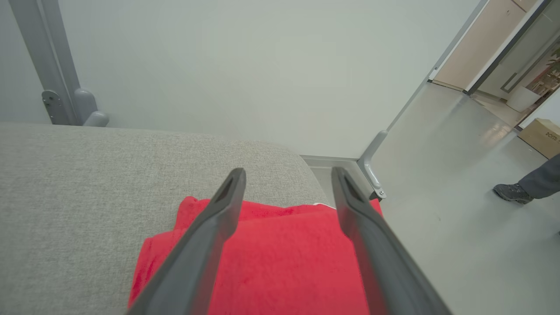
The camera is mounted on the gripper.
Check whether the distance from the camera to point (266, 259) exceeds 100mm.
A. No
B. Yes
B.
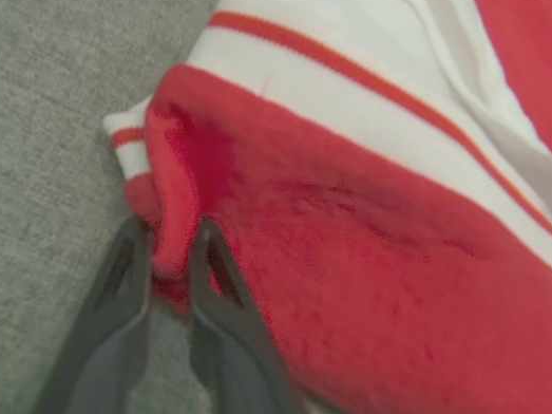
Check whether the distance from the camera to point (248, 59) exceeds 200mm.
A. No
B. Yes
A.
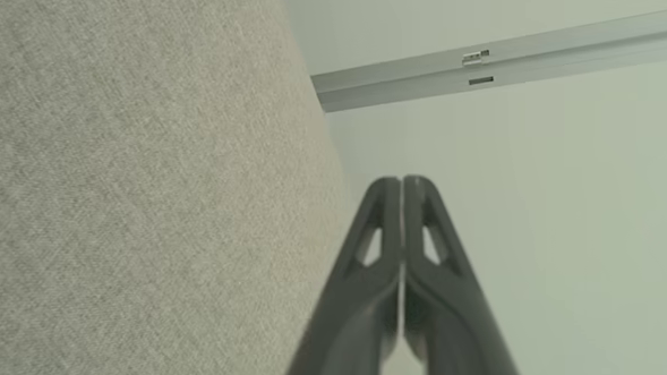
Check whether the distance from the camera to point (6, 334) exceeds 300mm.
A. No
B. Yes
A.
